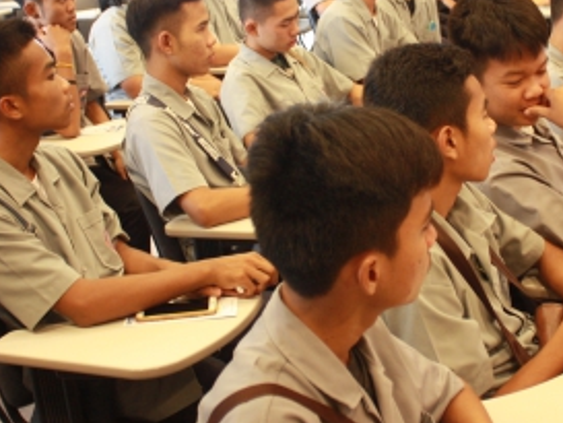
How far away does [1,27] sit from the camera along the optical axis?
221 centimetres

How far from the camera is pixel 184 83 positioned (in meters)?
2.91

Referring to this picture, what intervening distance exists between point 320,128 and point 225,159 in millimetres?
1564

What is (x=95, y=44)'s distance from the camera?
463 cm

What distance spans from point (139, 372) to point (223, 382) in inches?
20.7

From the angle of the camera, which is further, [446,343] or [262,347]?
[446,343]

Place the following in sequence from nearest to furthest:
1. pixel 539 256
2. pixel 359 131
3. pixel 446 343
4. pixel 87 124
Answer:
pixel 359 131, pixel 446 343, pixel 539 256, pixel 87 124

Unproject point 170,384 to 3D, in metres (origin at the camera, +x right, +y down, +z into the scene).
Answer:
(-0.23, 0.35, 2.10)

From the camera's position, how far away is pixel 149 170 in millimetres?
2640

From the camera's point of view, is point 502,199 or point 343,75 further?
point 343,75

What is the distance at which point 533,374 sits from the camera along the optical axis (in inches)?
69.2

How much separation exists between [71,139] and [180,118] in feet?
2.82

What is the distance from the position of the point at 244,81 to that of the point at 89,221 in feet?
3.67

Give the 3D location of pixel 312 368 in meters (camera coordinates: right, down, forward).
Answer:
(0.04, 0.20, 1.29)

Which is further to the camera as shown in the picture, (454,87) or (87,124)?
(87,124)

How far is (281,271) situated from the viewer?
51.7 inches

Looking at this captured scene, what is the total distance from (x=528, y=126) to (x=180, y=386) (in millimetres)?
1003

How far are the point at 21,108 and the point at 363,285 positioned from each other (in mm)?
1131

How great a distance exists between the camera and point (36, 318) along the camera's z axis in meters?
2.00

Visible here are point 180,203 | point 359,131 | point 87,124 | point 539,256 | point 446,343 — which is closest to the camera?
point 359,131

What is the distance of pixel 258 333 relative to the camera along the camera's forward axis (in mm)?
1354

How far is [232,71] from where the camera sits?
3.35 m

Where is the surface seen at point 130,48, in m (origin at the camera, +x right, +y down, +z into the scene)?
(-0.68, -0.74, 4.56)
